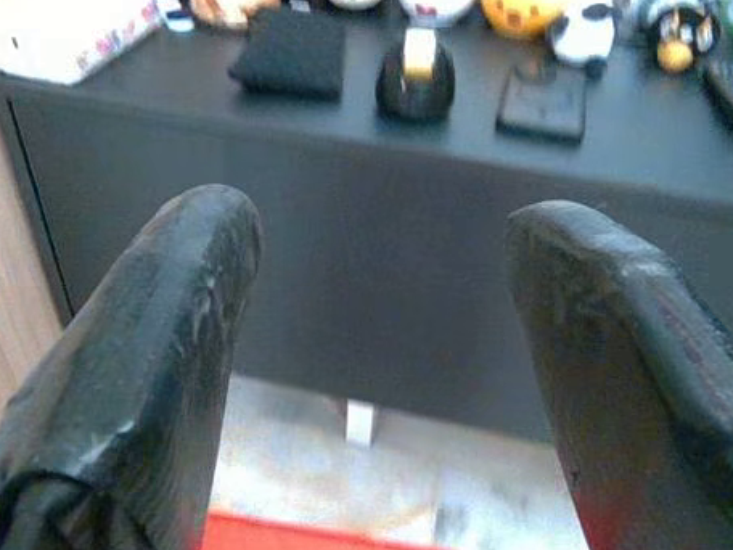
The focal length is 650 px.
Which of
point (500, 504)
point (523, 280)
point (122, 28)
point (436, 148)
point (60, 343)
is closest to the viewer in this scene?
point (60, 343)

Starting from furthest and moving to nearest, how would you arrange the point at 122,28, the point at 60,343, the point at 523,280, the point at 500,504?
the point at 500,504
the point at 122,28
the point at 523,280
the point at 60,343

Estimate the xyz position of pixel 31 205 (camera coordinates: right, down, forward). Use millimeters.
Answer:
(-354, -74, 672)

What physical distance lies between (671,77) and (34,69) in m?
0.640

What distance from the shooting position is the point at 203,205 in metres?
0.085

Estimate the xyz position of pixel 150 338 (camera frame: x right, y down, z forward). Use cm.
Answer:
(-2.0, 0.6, 6.1)

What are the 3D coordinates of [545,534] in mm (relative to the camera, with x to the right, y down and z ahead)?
(243, 354, 908)

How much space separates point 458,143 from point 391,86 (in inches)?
3.21

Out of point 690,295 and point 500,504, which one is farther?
point 500,504

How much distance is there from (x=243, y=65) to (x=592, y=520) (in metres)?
0.580

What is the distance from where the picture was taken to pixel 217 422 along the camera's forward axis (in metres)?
0.077

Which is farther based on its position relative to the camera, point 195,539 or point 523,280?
point 523,280

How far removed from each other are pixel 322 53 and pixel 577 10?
0.281m

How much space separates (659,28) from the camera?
0.730 metres

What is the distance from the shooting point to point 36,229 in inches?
27.29

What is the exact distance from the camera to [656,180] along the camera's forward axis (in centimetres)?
52.7

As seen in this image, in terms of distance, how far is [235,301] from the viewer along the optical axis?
8.3 centimetres

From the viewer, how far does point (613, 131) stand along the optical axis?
0.590 meters

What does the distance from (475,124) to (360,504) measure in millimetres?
577

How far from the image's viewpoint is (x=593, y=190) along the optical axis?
531mm

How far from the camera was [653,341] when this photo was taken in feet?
0.208

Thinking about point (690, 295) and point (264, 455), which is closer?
point (690, 295)

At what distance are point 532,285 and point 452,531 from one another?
34.73 inches
